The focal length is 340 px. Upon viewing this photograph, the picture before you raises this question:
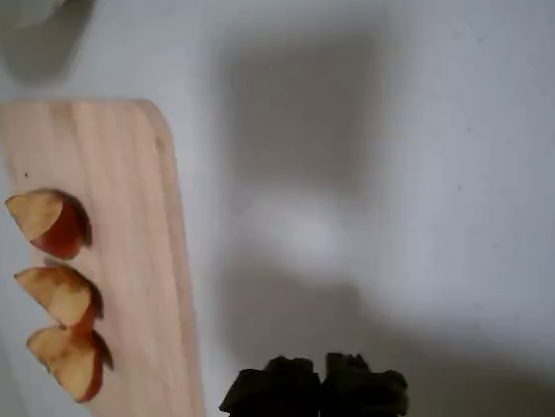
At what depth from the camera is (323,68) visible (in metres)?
0.076

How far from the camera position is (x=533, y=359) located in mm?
72

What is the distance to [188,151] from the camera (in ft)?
0.334

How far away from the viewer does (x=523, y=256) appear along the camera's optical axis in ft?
0.223

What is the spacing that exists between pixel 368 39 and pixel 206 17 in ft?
0.135

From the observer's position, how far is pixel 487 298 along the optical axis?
0.073m

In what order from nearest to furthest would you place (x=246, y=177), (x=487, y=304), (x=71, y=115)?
(x=487, y=304) < (x=246, y=177) < (x=71, y=115)

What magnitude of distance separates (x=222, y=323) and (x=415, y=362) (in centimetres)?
6.2

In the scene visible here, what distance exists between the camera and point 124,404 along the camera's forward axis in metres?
0.180

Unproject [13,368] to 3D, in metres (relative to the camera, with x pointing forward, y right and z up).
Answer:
(0.289, -0.246, -0.149)

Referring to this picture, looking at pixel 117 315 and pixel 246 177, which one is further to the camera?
pixel 117 315

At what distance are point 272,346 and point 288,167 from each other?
5.9 cm

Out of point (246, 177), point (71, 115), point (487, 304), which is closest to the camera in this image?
point (487, 304)

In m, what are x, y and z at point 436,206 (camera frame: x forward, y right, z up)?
(0.073, 0.032, 0.000)

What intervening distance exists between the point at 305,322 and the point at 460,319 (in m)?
0.039

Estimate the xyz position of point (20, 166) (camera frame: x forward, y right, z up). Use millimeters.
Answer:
(157, -126, 21)

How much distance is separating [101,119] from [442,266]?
0.368 feet

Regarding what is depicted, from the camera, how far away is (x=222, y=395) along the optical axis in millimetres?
131

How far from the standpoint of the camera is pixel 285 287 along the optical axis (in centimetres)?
9.8

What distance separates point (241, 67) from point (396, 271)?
0.061 m

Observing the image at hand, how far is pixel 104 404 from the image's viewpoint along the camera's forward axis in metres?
0.195

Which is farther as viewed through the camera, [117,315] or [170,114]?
[117,315]

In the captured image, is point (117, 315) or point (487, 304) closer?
point (487, 304)
